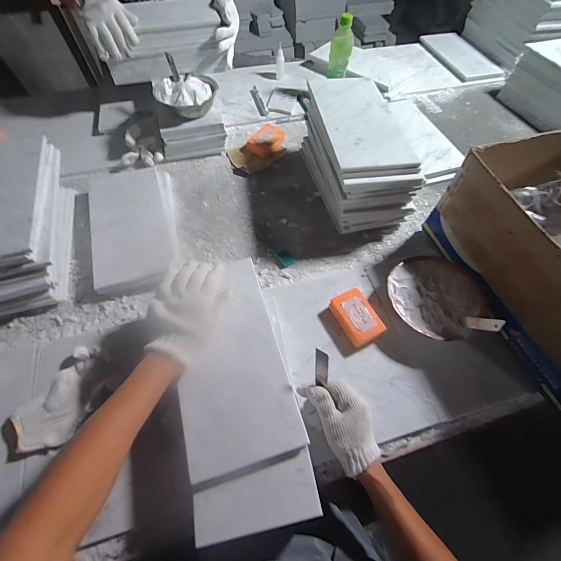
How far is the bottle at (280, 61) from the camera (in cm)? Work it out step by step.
Endpoints: (279, 43), (278, 79)
Physical size ≈ 11.4 cm
Size in the image = sqrt((279 - 278)^2 + (79 - 43)^2) = 36 px
Focal length ≈ 310 px
Distance = focal length * physical size / size in the image = 310 * 11.4 / 36 = 98.2 cm
